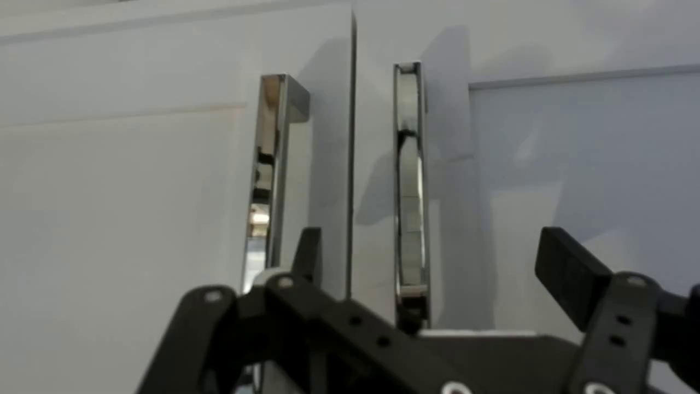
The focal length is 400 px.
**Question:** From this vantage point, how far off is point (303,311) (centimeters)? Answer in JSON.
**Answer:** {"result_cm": 9.9}

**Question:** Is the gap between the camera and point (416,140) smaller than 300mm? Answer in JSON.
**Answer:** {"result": true}

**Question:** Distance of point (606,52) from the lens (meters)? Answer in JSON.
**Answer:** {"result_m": 0.191}

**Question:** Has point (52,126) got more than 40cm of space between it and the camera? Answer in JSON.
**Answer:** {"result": false}

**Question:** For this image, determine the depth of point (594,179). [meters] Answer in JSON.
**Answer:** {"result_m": 0.174}

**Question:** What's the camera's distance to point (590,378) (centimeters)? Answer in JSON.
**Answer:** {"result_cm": 7.2}

